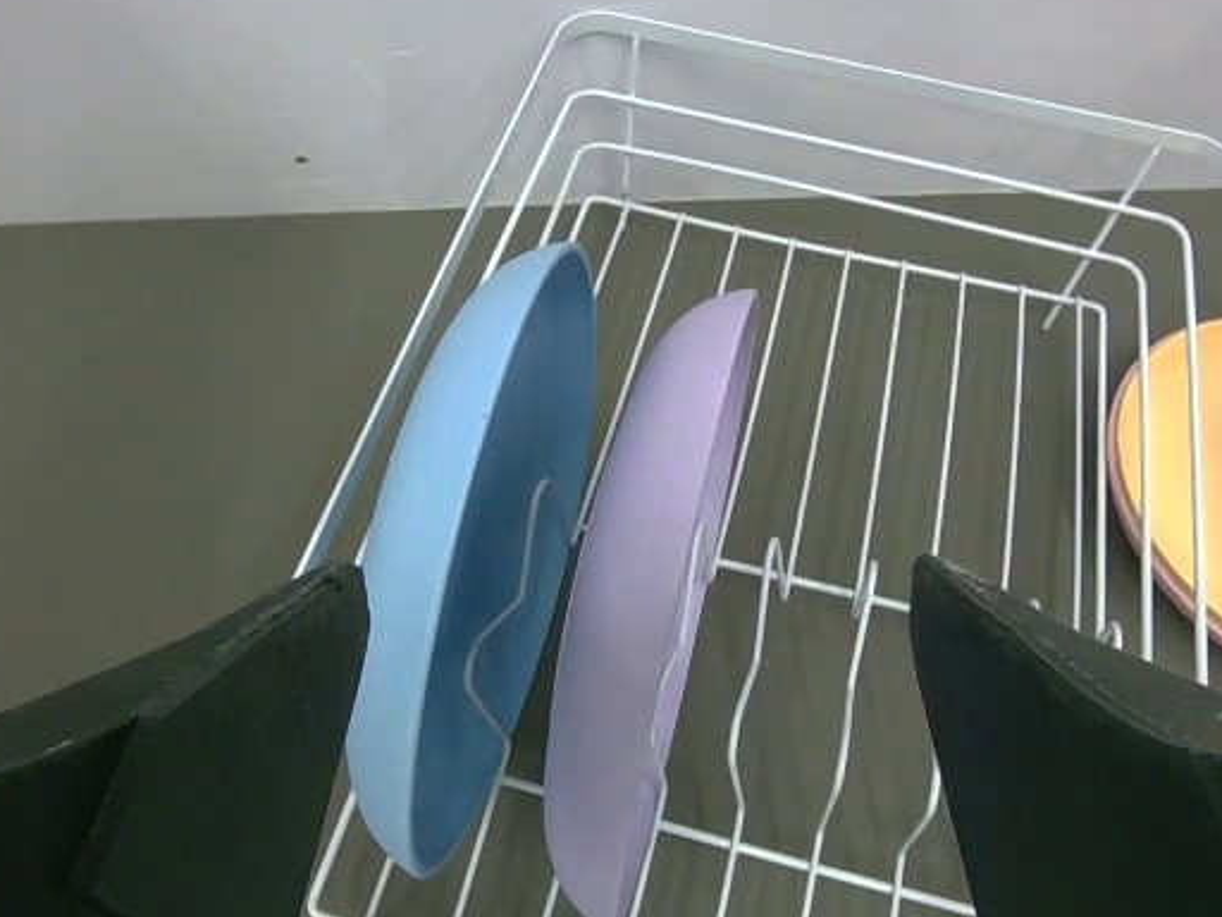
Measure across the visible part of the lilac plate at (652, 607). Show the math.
True size ≈ 16.4 cm
Edges: (570, 898), (706, 300)
Size in the image = √((706 - 570)² + (898 - 300)²) = 613 px
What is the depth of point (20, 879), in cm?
6.8
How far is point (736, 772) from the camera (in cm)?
36.9
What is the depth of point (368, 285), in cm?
48.5
